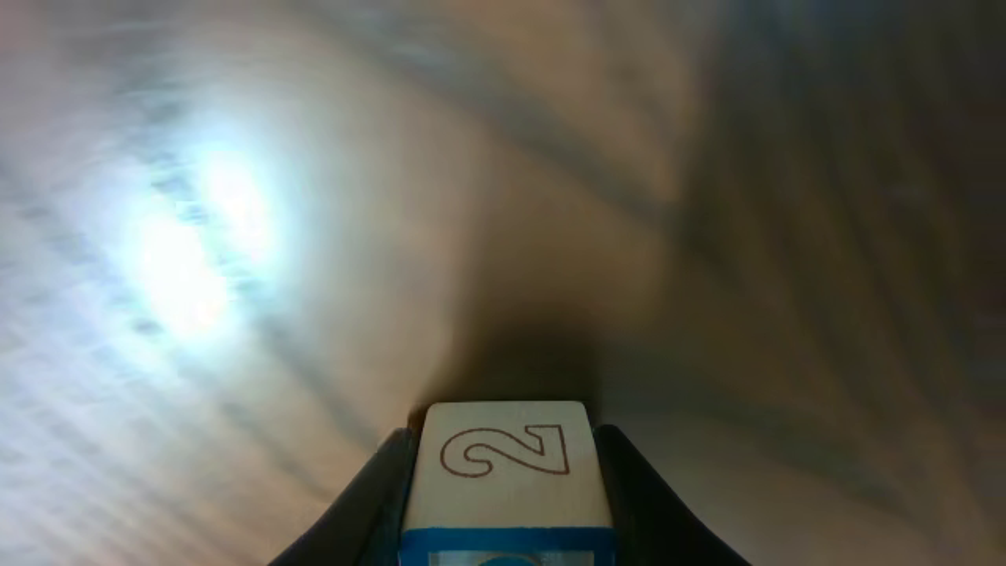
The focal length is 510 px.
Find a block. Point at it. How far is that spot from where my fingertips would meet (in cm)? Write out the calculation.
Where the fingertips would meet: at (497, 467), depth: about 9.5 cm
Block: at (508, 500), depth: about 7.3 cm
Forward = object depth - fingertip depth = 7.3 - 9.5 = -2.2 cm
Right of the fingertips: about 0.2 cm
Down from the fingertips: about -0.3 cm
Straight-line distance = sqrt(forward^2 + right^2 + down^2) = sqrt((-2.2)^2 + 0.2^2 + (-0.3)^2) = 2.2 cm
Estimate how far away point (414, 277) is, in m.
0.090
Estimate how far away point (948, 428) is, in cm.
10.7
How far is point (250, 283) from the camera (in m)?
0.089
